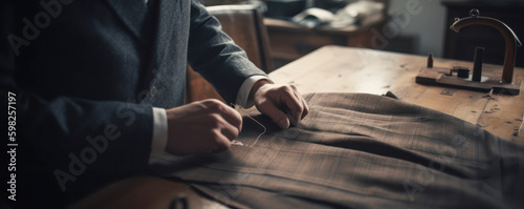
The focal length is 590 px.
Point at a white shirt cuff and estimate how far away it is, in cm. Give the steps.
Location: (159, 130)
Opposite edges: (158, 152), (160, 108)
Span in pixels = sqrt((160 - 158)^2 + (152 - 108)^2) = 44 px
Real span ≈ 7.0 cm
Distance = focal length * real span / span in pixels = 590 * 7.0 / 44 = 93.9 cm
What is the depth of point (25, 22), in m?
0.940
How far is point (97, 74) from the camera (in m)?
1.044
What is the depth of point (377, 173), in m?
0.920
